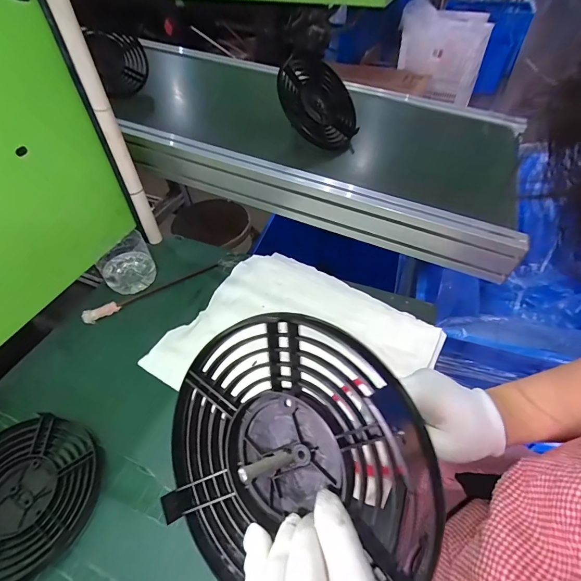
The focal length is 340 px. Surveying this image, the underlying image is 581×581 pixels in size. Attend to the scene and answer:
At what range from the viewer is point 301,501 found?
0.219 m

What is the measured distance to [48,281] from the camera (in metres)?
0.691

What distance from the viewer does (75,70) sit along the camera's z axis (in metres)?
0.487

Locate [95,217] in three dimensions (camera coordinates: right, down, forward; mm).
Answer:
(-371, -138, 655)

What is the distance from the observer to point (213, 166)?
657mm

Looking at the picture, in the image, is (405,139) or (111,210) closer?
(111,210)

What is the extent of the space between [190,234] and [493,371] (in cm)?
105.7

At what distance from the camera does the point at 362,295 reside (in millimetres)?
612

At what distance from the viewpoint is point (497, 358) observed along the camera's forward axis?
0.584 metres

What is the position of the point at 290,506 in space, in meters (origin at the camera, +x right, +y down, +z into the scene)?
(0.000, 0.140, 0.223)

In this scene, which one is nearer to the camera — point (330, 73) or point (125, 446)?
point (125, 446)

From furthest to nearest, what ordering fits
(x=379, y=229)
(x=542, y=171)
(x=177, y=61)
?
(x=177, y=61) → (x=542, y=171) → (x=379, y=229)

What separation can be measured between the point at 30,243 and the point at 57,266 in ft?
0.198

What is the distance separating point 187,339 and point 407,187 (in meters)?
0.921

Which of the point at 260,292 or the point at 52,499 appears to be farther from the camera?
the point at 260,292

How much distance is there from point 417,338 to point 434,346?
29 mm

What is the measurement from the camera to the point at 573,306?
0.885 meters

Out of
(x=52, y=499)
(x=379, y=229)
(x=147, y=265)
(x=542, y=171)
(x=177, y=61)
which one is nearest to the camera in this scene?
(x=52, y=499)

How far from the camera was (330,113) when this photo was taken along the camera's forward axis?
701mm

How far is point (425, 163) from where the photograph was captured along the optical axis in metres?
1.032

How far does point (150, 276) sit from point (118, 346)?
0.165 meters

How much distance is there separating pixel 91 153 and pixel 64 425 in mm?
426

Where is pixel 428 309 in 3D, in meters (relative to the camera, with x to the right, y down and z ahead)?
(0.234, 0.032, 0.585)
